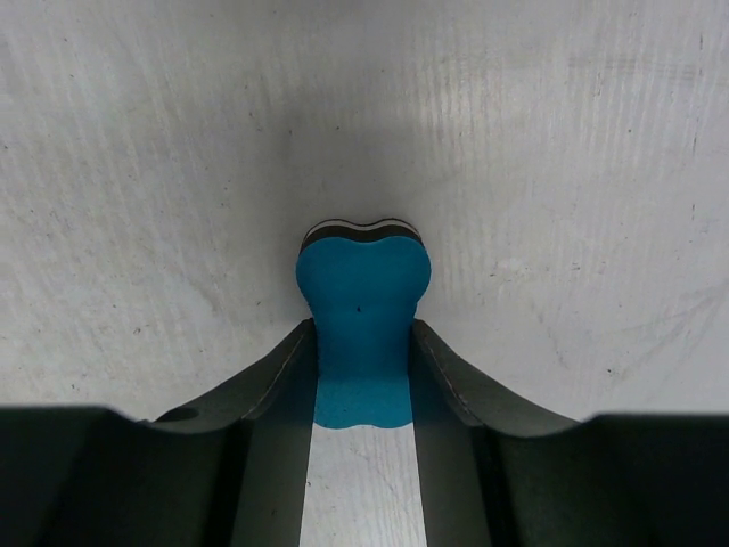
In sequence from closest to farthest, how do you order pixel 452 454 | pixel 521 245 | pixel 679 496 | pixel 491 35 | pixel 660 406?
pixel 679 496, pixel 452 454, pixel 491 35, pixel 521 245, pixel 660 406

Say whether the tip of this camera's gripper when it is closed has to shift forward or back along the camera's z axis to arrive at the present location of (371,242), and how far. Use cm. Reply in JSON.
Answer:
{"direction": "back", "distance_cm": 2.5}

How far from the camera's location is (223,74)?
126mm

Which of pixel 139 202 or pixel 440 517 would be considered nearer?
pixel 440 517

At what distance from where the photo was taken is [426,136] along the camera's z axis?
0.134m

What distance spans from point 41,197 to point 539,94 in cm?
15.7

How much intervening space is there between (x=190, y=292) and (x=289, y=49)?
3.35 inches

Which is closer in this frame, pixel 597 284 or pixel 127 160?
pixel 127 160

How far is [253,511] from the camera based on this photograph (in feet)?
0.221

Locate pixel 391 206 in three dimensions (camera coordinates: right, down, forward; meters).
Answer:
(0.008, -0.023, 0.143)

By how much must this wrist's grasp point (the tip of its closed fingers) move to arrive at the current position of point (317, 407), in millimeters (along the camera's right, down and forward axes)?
(-15, 26, 1)

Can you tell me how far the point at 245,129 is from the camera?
5.22 inches

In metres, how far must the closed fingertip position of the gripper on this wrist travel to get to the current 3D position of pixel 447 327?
0.034

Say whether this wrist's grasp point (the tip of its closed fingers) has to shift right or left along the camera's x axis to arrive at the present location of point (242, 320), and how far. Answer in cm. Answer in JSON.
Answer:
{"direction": "left", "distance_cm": 4.3}

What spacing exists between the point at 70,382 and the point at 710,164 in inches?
9.34

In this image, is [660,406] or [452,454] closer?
[452,454]

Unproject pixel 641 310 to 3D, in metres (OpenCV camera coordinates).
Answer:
(0.100, 0.011, 0.160)

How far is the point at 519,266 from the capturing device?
152 millimetres

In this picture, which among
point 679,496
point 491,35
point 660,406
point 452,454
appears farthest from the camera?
point 660,406

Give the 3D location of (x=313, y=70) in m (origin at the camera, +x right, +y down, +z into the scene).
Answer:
(-0.015, -0.060, 0.126)

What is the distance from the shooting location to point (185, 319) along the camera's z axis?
15.9cm

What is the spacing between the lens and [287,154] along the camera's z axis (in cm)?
13.6

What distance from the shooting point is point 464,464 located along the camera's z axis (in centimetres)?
6.6

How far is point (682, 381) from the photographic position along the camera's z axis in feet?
0.570

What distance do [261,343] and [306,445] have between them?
5.2 centimetres

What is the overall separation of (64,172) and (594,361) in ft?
0.640

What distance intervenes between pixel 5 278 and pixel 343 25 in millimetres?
140
